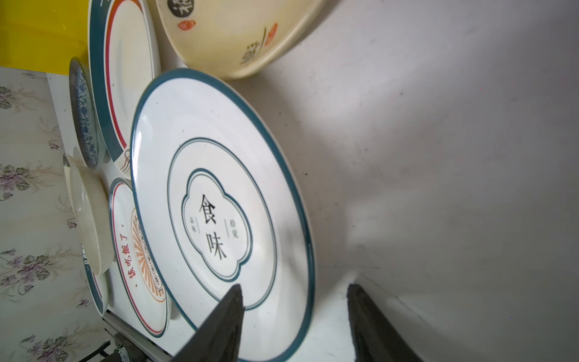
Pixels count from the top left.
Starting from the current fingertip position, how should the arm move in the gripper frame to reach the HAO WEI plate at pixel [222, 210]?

Left 1.9 inches, up 0.2 inches, forward 2.2 inches

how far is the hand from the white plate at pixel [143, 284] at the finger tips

11.2 inches

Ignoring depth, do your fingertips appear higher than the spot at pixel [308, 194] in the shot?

No

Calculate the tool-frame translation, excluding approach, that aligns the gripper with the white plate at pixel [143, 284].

Left 7.9 inches, down 6.1 inches

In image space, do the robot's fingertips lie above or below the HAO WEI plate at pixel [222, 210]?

Below

